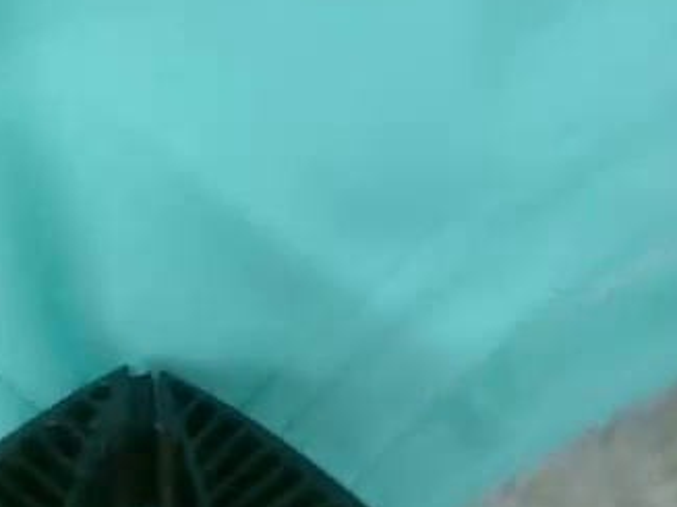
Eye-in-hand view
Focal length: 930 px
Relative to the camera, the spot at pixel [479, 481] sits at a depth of 15.9 centimeters.
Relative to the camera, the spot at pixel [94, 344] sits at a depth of 14.4 centimeters.
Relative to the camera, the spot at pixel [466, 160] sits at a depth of 13.9 centimeters.
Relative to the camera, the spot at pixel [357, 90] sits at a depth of 13.6 centimeters.
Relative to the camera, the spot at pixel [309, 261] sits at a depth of 14.3 centimeters.
